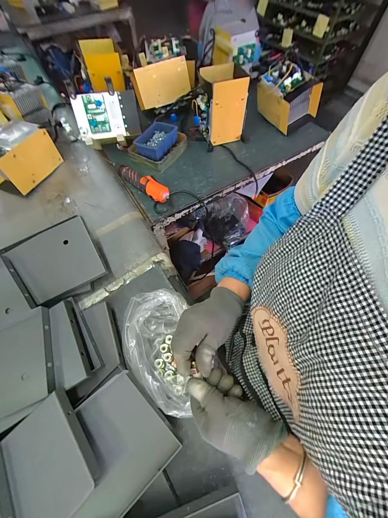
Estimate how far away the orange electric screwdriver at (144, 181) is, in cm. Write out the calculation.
Opposite edges: (114, 164), (166, 201)
True span across the view ≈ 20.8 cm
Span in the image = √((166 − 114)² + (201 − 164)²) = 64 px
Focal length ≈ 220 px
Distance from the camera = focal length × true span ÷ span in the image = 220 × 20.8 ÷ 64 = 71.5 cm
